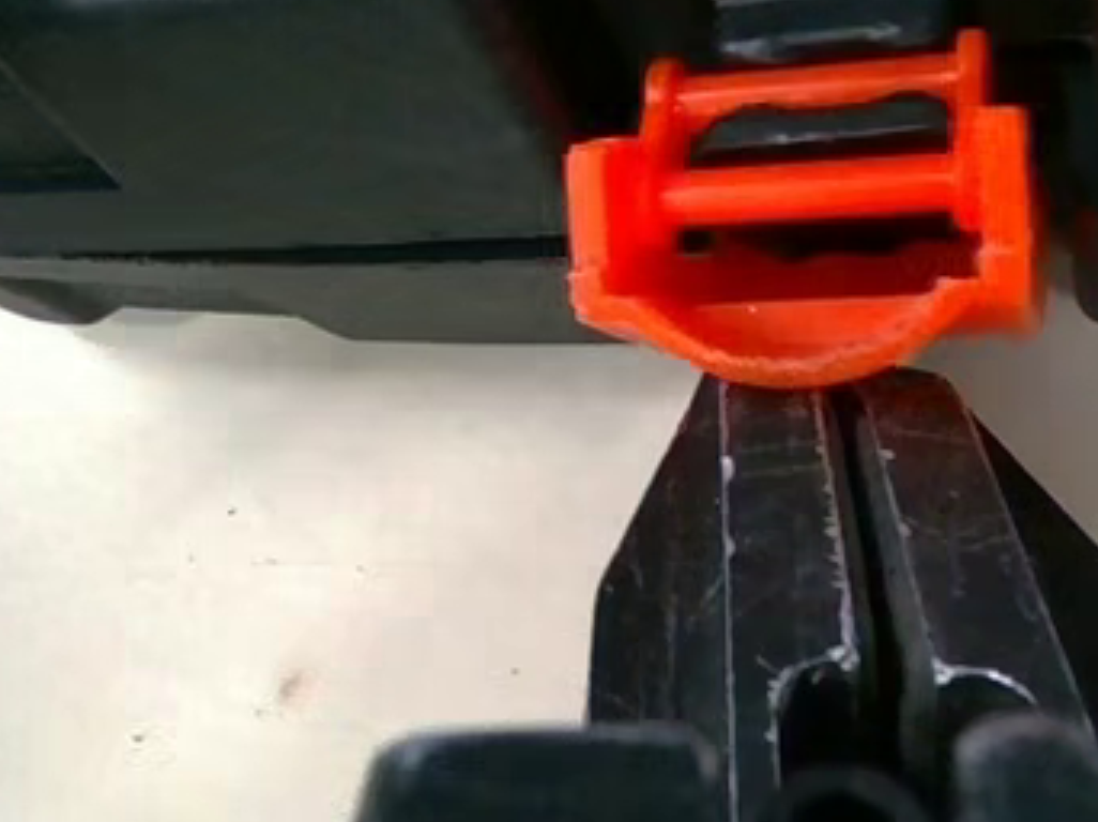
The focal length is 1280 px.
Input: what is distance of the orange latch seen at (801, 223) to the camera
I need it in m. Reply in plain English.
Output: The camera is separated from the orange latch seen at (801, 223) by 0.083 m.
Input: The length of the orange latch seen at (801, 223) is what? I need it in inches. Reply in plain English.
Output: The real-world length of the orange latch seen at (801, 223) comes to approximately 1.1 in.
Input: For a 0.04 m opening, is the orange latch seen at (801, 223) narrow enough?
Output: Yes.
